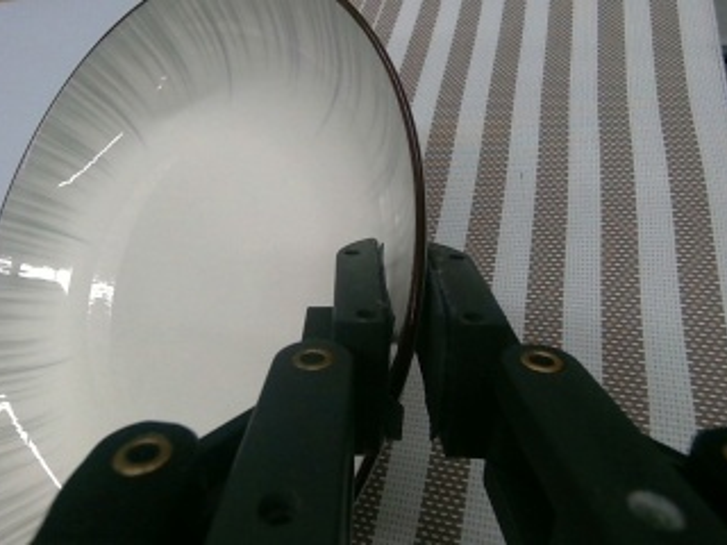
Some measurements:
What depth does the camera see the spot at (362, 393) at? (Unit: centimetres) Roughly 7.7 centimetres.
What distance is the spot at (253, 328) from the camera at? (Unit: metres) 0.159 metres.
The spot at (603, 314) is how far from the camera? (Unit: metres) Close to 0.152 metres.
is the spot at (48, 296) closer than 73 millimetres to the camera No.
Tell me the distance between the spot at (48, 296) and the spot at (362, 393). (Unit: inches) About 6.3 inches, straight-line.
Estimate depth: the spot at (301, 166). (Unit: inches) 5.9 inches, roughly.
